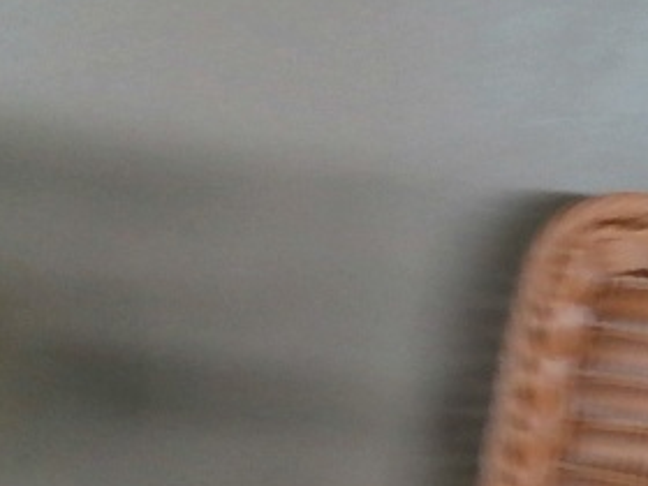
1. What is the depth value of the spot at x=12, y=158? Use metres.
about 0.387 meters
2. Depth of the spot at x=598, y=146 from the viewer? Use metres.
about 0.362 meters
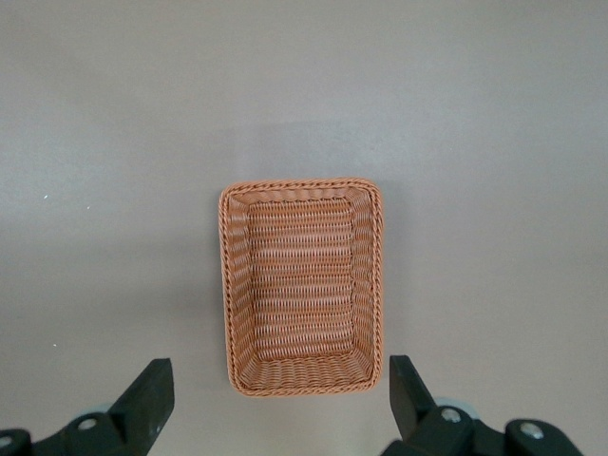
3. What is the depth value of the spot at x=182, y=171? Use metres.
about 0.592 meters
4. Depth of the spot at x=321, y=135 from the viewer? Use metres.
about 0.589 meters
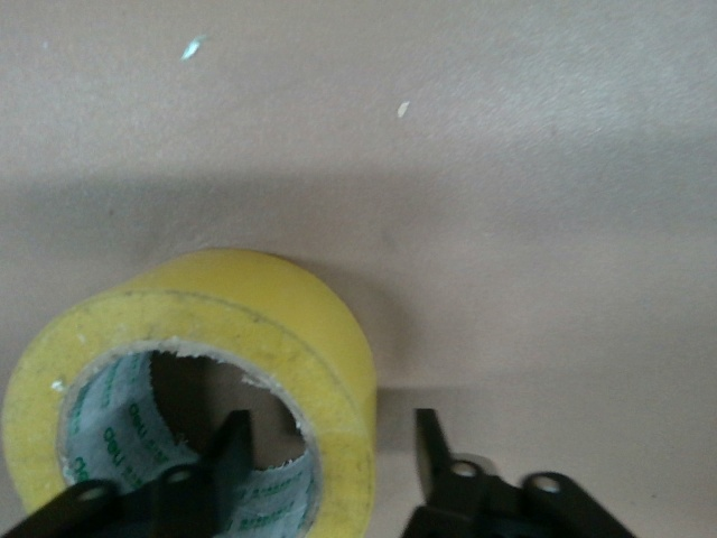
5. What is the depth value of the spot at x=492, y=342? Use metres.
about 0.151 meters
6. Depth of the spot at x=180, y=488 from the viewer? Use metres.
about 0.109 meters
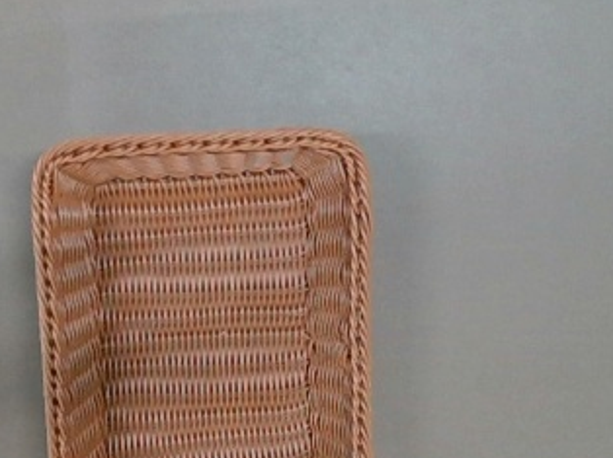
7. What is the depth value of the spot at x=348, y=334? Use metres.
about 0.573 meters
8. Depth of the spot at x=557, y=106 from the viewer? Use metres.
about 0.625 meters
